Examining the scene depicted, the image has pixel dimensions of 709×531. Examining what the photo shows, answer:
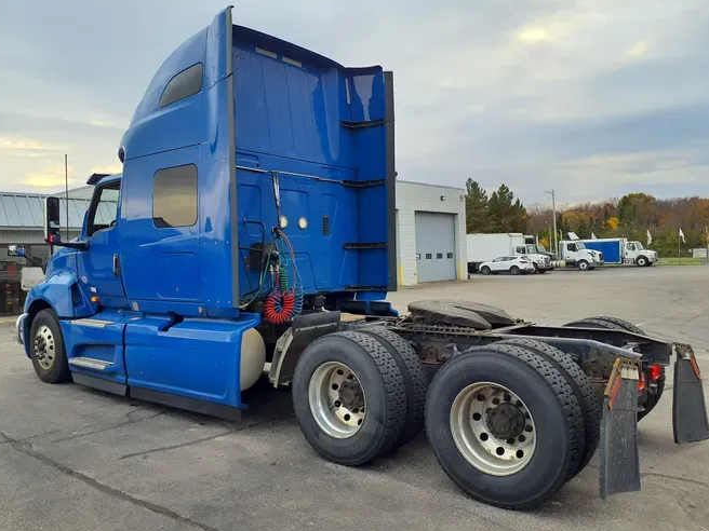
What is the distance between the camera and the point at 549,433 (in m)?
3.42

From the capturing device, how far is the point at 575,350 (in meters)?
4.01

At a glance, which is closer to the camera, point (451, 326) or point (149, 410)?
point (451, 326)

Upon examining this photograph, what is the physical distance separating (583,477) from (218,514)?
100 inches

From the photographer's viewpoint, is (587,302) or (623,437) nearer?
(623,437)

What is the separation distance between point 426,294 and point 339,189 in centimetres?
1774

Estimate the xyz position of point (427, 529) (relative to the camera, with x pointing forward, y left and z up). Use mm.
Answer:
(3414, -428, -1550)

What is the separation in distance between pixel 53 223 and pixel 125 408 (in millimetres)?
2579

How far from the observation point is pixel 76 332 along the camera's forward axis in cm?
696

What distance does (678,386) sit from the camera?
4345 millimetres

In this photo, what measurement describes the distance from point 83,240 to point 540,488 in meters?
6.07

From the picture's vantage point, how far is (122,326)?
6.34m

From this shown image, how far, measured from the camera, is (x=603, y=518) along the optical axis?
352 centimetres

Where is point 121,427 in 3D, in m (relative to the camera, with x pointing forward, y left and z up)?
(5.65, 2.26, -1.58)

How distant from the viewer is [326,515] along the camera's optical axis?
364cm

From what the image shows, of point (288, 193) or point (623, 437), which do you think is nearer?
point (623, 437)

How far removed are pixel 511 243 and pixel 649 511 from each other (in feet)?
141

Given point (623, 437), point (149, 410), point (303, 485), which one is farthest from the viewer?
point (149, 410)

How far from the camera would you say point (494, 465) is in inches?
149

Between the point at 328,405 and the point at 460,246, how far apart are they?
3096 centimetres

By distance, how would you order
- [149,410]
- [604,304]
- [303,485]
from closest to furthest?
[303,485]
[149,410]
[604,304]

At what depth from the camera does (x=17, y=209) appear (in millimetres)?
18754

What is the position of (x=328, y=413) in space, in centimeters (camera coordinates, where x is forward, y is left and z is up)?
(473, 21, -121)
